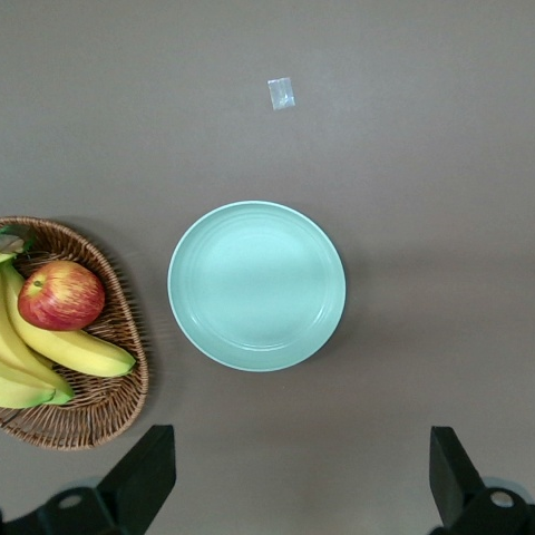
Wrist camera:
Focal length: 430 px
Does the red-yellow apple lie more than 6 in away from the gripper's fingertips in a direct line?
yes
In the photo, is the pale mint-green plate located at x=256, y=283 right or left of the red-yellow apple?
right
Is it true that advancing the gripper 5.5 in would make its fingertips overshoot the pale mint-green plate located at x=256, y=283?
no
